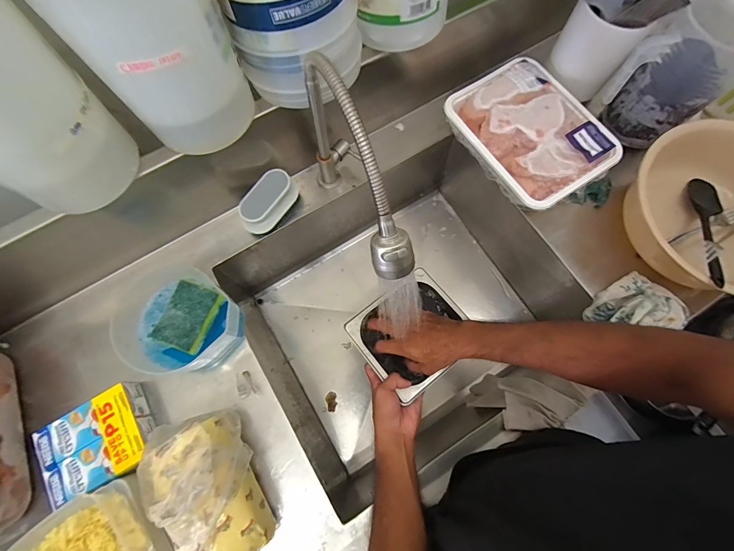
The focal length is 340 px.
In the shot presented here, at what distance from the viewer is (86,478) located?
0.455 m

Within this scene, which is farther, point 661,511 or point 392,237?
point 392,237

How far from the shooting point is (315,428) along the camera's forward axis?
642mm

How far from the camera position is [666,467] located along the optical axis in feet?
0.746

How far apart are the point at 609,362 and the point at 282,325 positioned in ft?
1.910

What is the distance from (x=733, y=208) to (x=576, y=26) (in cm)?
39.4

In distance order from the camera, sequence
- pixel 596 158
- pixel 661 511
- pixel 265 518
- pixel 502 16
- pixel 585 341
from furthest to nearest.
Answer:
pixel 502 16 > pixel 596 158 > pixel 265 518 > pixel 585 341 > pixel 661 511

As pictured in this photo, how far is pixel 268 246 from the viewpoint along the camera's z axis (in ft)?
2.040

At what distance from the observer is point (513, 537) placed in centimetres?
27.9

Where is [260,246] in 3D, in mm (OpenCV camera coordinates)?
(-188, -52, 602)

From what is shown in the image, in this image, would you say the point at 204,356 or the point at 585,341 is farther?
the point at 204,356

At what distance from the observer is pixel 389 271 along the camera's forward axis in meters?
0.401

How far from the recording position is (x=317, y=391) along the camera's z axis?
71.0 cm

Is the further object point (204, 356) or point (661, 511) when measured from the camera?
point (204, 356)

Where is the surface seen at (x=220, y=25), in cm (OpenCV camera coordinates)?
(-15.6, -26.6, 36.4)

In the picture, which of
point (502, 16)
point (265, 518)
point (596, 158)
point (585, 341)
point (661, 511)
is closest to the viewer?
point (661, 511)

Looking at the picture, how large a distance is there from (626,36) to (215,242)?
70.2cm

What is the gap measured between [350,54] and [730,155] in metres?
0.598

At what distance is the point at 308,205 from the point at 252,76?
0.217m

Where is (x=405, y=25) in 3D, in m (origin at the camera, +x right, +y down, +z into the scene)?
(0.051, -0.334, 0.457)

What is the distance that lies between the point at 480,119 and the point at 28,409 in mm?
847

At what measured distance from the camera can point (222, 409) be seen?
1.655 feet

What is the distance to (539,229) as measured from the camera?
57.8 centimetres
